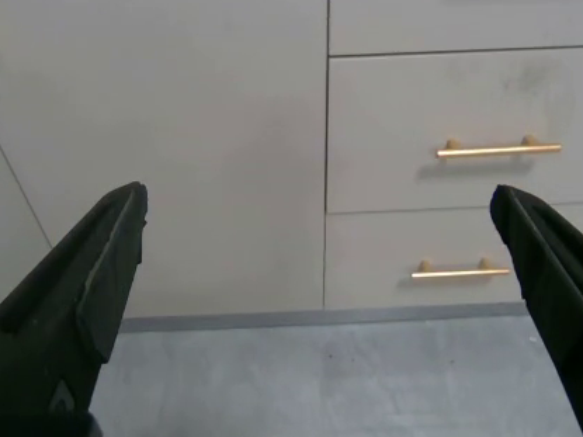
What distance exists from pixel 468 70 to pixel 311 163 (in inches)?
7.83

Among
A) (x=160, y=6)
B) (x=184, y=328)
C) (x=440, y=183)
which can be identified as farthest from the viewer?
(x=184, y=328)

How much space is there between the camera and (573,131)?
0.541 m

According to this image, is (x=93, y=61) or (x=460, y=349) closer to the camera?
(x=93, y=61)

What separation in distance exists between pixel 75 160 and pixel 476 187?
0.499 metres

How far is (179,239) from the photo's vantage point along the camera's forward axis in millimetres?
641

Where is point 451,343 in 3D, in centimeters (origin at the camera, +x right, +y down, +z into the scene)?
(27.1, 21.0, 78.2)

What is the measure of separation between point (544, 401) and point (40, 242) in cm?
79.7

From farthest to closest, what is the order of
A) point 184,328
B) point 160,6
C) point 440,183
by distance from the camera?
point 184,328 > point 440,183 > point 160,6

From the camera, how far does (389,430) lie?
2.311 ft

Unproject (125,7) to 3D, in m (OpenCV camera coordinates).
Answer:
(-0.155, -0.198, 0.425)

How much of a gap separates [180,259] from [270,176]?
20.2 centimetres

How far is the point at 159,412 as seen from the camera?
0.746m

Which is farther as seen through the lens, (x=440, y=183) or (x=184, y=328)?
(x=184, y=328)

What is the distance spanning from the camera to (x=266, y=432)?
2.349 ft

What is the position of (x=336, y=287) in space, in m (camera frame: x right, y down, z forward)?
(0.071, 0.106, 0.718)

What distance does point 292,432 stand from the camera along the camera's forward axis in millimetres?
715

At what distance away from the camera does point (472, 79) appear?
48.8 centimetres

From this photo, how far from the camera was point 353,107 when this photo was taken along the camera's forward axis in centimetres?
50.4

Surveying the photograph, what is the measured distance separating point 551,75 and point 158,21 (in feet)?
1.350

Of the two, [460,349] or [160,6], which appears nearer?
[160,6]

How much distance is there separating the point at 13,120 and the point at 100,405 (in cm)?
49.4

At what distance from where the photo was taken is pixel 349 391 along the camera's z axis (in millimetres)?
751
